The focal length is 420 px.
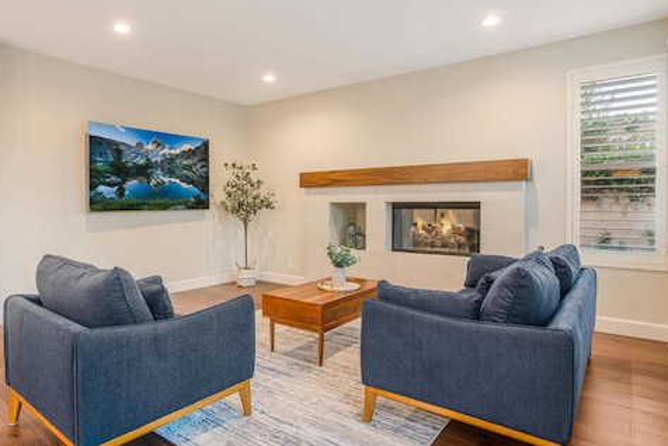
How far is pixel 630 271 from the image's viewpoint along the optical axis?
161 inches

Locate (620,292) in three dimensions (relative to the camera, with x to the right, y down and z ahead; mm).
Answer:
(2568, 617, 4142)

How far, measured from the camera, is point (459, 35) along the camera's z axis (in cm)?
402

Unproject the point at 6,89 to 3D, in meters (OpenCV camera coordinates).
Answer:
(-3.23, -1.32, 3.85)

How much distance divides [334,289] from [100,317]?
209 centimetres

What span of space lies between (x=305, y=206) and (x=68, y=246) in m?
3.00

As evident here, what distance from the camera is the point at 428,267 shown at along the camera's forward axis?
4.92 metres

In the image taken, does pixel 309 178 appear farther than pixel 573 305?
Yes

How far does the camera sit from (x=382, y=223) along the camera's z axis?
5277mm

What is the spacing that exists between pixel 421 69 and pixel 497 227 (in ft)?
6.61

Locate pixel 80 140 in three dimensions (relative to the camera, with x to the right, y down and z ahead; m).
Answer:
(-2.85, -0.93, 4.50)

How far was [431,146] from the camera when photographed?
5.06 metres

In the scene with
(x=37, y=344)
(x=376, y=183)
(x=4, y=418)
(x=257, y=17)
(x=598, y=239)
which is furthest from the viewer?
(x=376, y=183)

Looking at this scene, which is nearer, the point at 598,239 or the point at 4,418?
the point at 4,418

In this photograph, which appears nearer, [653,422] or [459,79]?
[653,422]

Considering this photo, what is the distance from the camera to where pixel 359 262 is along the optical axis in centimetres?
546

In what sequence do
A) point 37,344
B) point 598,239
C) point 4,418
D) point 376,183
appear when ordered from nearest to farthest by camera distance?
point 37,344, point 4,418, point 598,239, point 376,183

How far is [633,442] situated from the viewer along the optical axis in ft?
7.70

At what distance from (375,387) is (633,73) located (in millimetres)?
3671

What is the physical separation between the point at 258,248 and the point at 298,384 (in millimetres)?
3929

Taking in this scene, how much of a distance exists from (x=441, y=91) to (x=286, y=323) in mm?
3240

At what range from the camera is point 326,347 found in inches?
140

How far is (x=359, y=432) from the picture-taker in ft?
7.43
